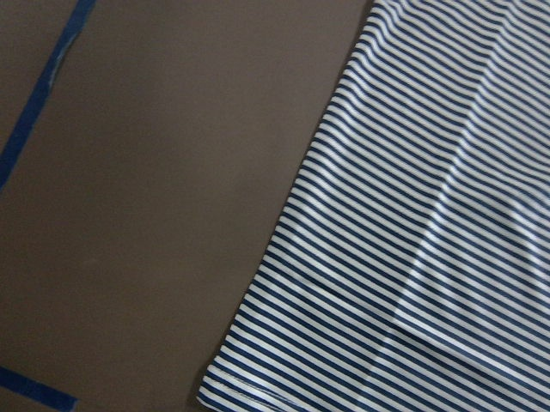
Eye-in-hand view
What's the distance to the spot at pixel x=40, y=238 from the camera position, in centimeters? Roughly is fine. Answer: 23 cm.
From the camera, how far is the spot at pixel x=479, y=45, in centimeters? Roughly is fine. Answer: 26 cm.
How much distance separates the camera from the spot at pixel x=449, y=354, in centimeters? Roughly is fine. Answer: 24 cm.
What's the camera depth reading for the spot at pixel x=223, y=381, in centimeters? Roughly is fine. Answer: 23 cm.
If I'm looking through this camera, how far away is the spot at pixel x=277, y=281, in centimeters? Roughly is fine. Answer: 24 cm.
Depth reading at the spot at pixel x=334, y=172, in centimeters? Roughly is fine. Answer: 24 cm.
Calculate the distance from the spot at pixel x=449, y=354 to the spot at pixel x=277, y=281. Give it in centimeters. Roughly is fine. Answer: 11 cm.
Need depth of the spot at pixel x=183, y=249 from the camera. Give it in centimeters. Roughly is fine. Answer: 24 cm.
